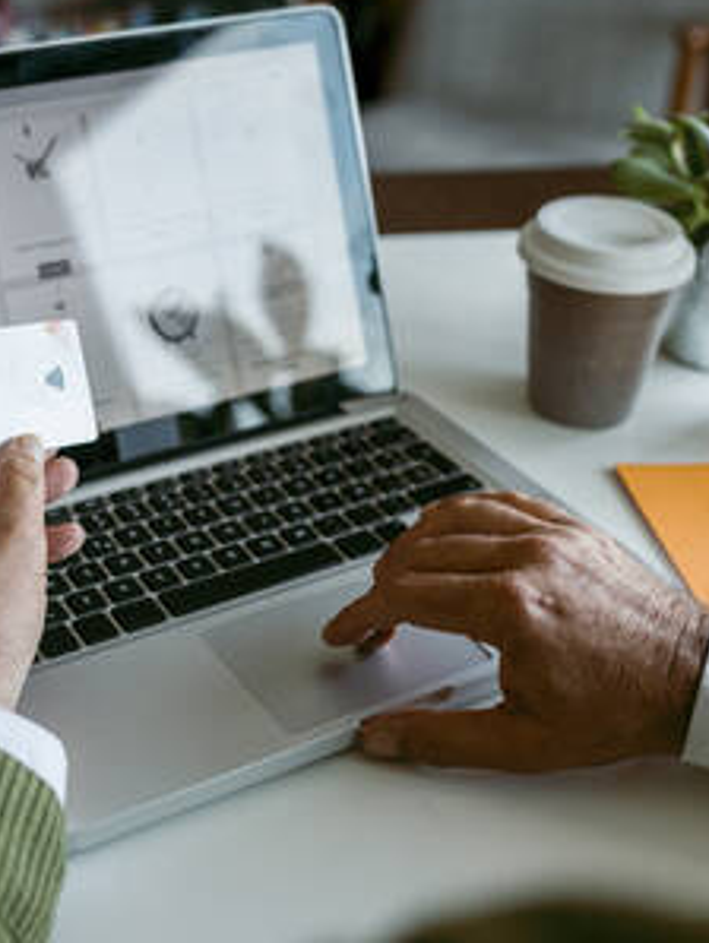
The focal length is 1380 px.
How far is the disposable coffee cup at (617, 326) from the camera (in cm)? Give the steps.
Opposite edges: (603, 194), (603, 429)
Real size ≈ 17.7 cm
Apparent size = 429 − 194 = 235 px
Depth = focal length × real size / apparent size = 1380 × 17.7 / 235 = 103.9 cm
